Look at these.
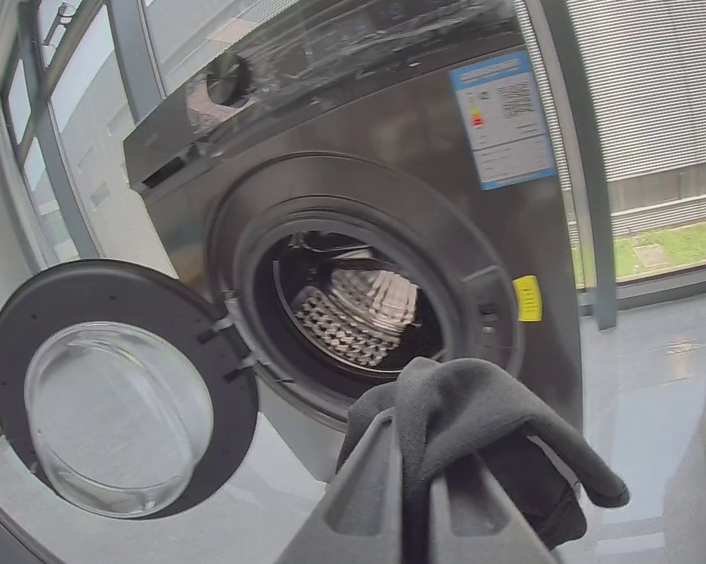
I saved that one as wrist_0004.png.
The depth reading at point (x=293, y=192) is 357 mm.
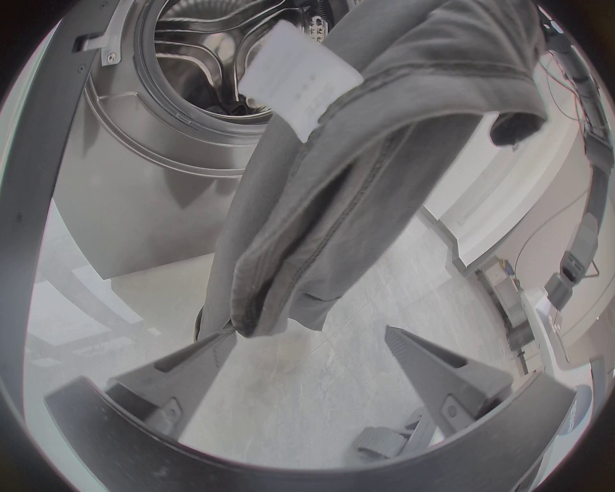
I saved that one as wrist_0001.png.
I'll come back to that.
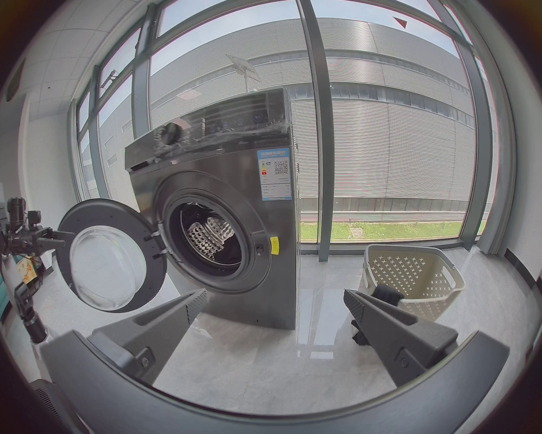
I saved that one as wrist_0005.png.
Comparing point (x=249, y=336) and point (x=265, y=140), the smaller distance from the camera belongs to point (x=265, y=140).
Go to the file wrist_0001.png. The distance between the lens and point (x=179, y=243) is 299 mm.
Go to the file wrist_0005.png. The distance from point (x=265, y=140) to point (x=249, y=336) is 746 mm.
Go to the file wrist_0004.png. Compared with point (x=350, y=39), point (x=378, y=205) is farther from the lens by 85 mm.
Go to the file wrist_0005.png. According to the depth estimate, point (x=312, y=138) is 816 mm from the camera.
